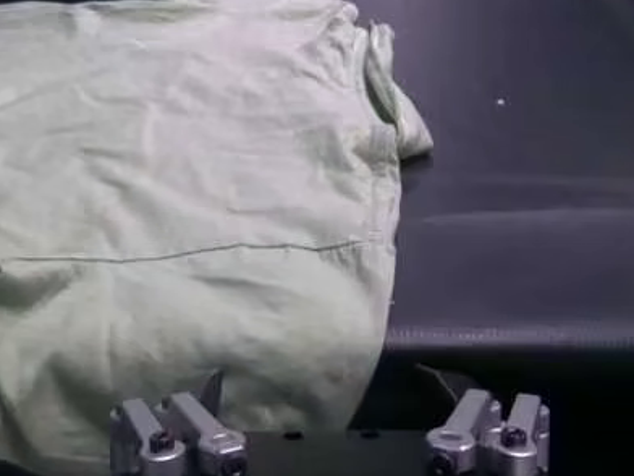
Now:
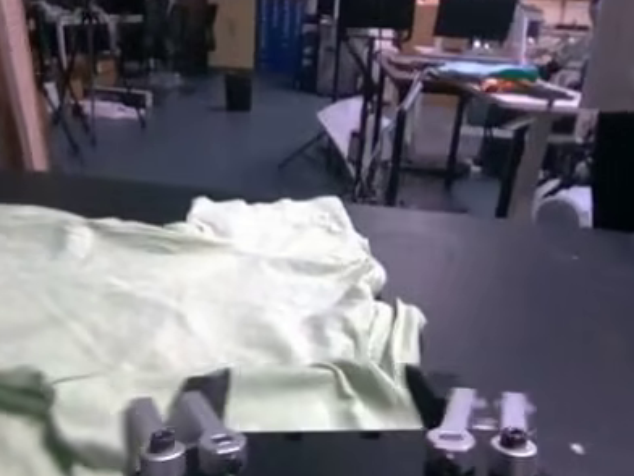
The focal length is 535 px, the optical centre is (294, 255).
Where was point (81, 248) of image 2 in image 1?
[91, 27]
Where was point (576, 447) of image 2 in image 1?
[504, 106]
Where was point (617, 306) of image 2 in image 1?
[548, 21]
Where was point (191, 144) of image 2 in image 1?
out of view
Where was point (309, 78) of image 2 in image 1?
out of view
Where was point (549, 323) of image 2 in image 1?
[490, 37]
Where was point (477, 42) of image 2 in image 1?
out of view
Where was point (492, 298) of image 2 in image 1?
[445, 27]
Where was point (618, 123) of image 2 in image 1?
out of view
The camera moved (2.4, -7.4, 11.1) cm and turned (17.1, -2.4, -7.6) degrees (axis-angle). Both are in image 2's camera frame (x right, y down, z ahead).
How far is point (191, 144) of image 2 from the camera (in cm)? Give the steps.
In image 1: out of view, so can't triangulate
Depth by eye ~ 390.8 cm
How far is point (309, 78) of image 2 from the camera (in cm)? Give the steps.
In image 1: out of view, so can't triangulate
Depth by eye ~ 668.1 cm
